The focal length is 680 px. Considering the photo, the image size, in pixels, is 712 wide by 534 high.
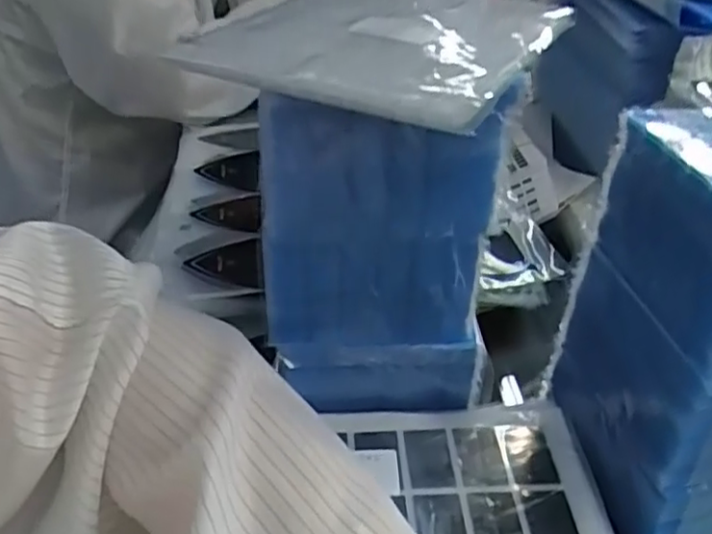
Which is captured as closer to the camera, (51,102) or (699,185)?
(699,185)

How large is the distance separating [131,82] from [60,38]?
0.213m

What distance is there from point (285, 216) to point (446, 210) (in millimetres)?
81

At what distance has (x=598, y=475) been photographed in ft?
1.213

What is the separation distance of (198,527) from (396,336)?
7.38 inches

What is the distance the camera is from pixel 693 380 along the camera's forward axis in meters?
0.288

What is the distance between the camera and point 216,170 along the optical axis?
645 millimetres

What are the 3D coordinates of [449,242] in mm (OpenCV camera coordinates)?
(49, -13, 354)

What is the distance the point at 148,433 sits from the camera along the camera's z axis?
262 millimetres

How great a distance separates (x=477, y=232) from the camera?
34.9cm

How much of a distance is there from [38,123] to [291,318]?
0.712 meters

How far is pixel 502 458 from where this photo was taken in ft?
1.217

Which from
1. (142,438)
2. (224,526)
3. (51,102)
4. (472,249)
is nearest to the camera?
(224,526)

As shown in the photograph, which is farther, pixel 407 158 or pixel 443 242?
pixel 443 242

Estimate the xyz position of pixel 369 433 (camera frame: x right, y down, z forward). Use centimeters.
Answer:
(0.8, 9.6, 39.0)

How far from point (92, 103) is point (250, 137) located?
306mm

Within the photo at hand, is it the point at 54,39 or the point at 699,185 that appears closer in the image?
the point at 699,185

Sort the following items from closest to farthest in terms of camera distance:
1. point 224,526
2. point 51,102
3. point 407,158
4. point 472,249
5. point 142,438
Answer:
point 224,526 → point 142,438 → point 407,158 → point 472,249 → point 51,102

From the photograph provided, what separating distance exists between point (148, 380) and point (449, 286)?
0.173 m

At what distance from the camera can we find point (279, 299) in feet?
1.206

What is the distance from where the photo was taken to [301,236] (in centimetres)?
34.8

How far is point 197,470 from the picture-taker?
234 millimetres

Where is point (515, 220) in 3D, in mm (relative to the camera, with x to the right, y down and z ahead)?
(135, -39, 569)
